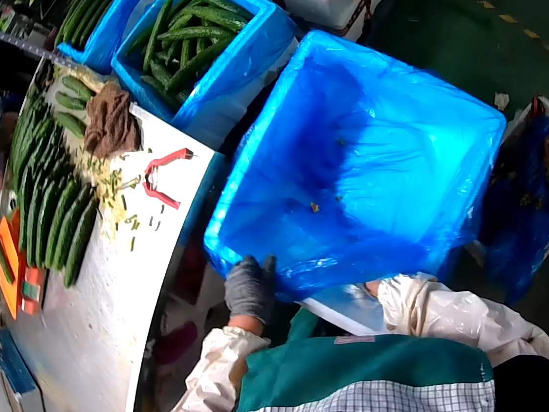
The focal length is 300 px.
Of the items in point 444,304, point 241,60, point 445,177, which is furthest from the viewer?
point 241,60

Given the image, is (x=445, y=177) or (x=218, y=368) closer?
(x=218, y=368)

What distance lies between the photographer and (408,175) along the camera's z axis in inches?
22.96

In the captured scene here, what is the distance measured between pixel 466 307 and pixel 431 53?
113.8 cm

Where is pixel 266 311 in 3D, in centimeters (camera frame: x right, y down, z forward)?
(-1.6, 15.6, 43.3)

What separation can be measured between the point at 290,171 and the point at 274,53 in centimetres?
28.6

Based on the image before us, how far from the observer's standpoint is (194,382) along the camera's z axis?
0.368 m

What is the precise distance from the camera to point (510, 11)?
2.873 feet

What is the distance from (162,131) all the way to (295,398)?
0.515 metres

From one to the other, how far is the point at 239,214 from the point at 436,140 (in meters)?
0.426

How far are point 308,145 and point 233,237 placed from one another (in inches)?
10.17

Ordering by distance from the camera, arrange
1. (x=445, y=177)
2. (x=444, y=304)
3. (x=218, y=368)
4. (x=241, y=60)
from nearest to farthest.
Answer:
1. (x=444, y=304)
2. (x=218, y=368)
3. (x=445, y=177)
4. (x=241, y=60)

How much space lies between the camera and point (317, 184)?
64.9 centimetres

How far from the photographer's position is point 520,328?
22.1 centimetres

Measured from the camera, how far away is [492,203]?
795 millimetres

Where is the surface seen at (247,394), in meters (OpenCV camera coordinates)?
(-0.036, 0.184, 0.260)

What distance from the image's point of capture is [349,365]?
0.245 m

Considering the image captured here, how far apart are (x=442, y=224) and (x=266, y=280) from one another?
281 millimetres

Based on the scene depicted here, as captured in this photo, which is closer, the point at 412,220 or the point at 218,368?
the point at 218,368

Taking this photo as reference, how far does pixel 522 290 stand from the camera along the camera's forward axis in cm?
70.9

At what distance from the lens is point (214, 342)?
405 mm

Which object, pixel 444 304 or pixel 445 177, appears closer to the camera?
pixel 444 304

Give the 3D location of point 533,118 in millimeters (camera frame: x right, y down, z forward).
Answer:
(828, -298, 690)
